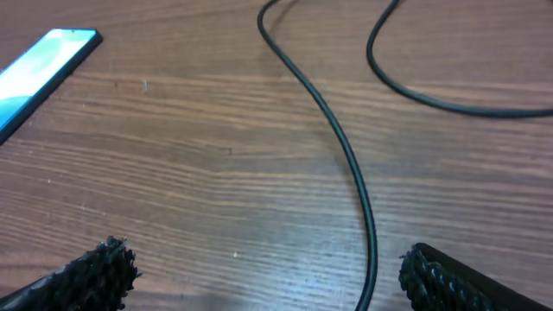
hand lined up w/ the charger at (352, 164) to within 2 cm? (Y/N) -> N
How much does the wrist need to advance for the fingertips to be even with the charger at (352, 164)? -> 68 mm
